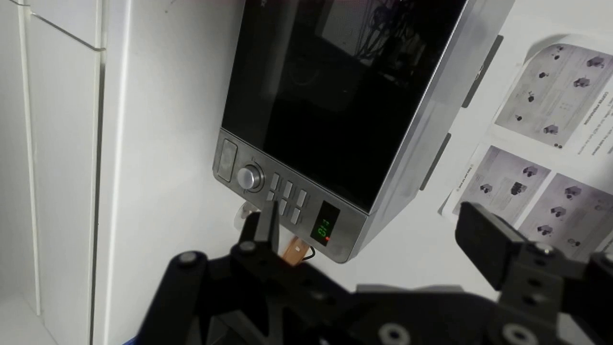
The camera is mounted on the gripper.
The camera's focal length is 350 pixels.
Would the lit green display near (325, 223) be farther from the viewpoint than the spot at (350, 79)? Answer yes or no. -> yes
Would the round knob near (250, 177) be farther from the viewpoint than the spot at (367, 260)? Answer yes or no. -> no
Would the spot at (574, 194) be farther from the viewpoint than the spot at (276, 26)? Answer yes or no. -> yes
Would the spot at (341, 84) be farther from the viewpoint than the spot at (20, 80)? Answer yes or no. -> no
